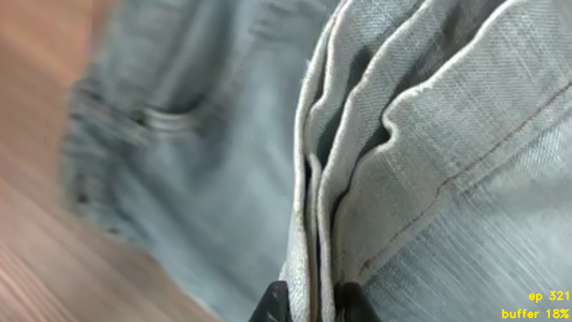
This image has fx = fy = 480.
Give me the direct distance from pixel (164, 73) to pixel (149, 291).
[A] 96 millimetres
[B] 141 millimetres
[B]
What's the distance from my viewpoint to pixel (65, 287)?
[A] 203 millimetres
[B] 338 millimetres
[B]
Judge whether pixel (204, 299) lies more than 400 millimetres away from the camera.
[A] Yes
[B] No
[B]
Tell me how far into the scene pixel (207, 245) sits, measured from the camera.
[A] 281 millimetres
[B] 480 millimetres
[A]
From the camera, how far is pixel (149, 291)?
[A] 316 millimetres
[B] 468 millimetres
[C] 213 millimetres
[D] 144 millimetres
[A]
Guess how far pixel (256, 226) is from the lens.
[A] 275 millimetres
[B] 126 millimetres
[A]
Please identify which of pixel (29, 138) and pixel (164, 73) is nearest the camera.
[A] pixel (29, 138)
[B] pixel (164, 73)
[B]
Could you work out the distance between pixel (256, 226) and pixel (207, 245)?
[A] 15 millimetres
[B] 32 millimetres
[B]
